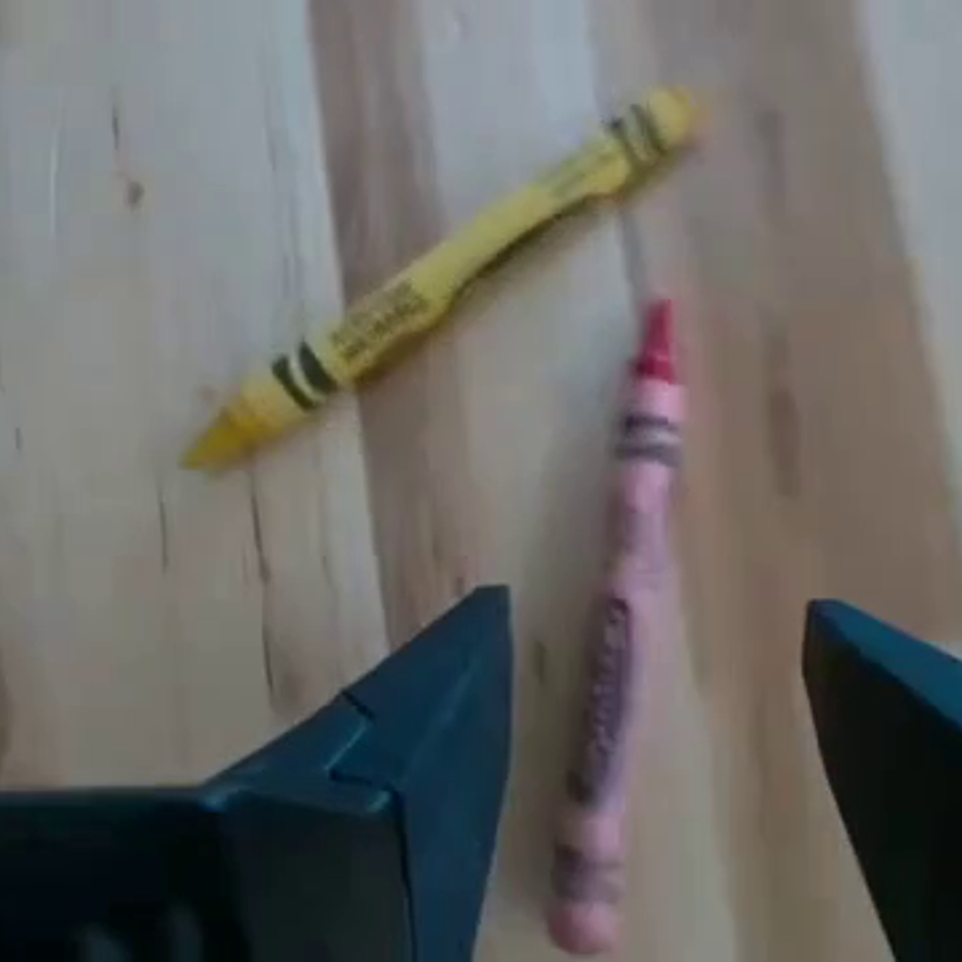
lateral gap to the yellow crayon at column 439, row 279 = 3 cm left.
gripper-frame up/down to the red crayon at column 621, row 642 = 1 cm down.
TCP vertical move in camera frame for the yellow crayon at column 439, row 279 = Up.
